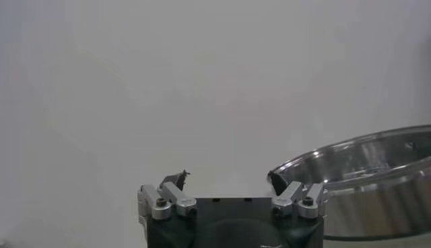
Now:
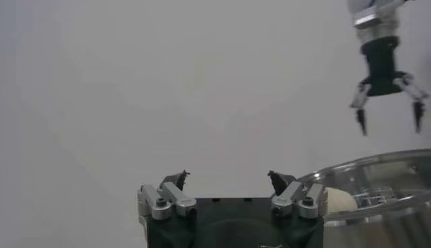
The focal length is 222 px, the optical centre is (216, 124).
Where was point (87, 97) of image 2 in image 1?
[86, 78]
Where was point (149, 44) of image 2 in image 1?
[148, 23]
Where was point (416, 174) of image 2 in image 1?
[413, 151]
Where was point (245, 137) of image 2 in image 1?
[245, 118]
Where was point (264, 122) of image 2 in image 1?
[265, 103]
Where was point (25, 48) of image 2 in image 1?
[22, 27]
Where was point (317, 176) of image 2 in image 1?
[316, 154]
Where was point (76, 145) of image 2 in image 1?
[77, 126]
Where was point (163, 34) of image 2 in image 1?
[162, 13]
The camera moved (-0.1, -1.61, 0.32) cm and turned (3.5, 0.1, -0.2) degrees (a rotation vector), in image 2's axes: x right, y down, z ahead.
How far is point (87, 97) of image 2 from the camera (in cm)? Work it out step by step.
In image 1: (86, 78)
Lens distortion: small
Without the rotation = (86, 78) rotated by (-3.5, -0.1, 0.2) degrees = (87, 91)
Parallax in y = 91 − 97 = -6 px, too small to triangulate
Estimated depth ≈ 60.2 cm
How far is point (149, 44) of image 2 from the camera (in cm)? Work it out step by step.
In image 1: (148, 23)
Lens distortion: small
Without the rotation = (148, 23) rotated by (-3.5, -0.1, 0.2) degrees = (150, 39)
Parallax in y = 39 − 44 = -5 px, too small to triangulate
Estimated depth ≈ 64.4 cm
